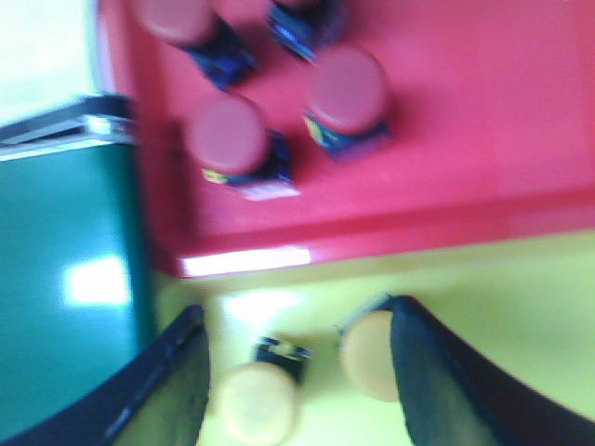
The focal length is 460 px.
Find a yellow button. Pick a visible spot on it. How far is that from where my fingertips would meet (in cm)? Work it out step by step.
Where the fingertips would meet: at (306, 337), depth ≈ 11.7 cm
Yellow button: at (366, 357), depth ≈ 20.5 cm
Forward = object depth - fingertip depth = 20.5 - 11.7 = 8.8 cm
Right of the fingertips ≈ 2.9 cm
Down from the fingertips ≈ 3.3 cm
Total distance = √(forward² + right² + down²) = √(8.8² + 2.9² + 3.3²) = 9.8 cm
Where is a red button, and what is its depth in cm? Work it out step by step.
Position in the image: (226, 132)
Edges: (186, 141), (266, 131)
Size in pixels = √((266 - 186)² + (141 - 131)²) = 81 px
Actual size ≈ 3.9 cm
Depth = focal length · actual size / size in pixels = 460 · 3.9 / 81 = 22.1 cm
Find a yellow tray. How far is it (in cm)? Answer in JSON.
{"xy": [517, 299], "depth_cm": 26.6}
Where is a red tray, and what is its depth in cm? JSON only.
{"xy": [488, 160], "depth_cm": 27.3}
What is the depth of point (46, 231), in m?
0.230
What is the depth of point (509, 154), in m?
0.272
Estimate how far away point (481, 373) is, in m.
0.079
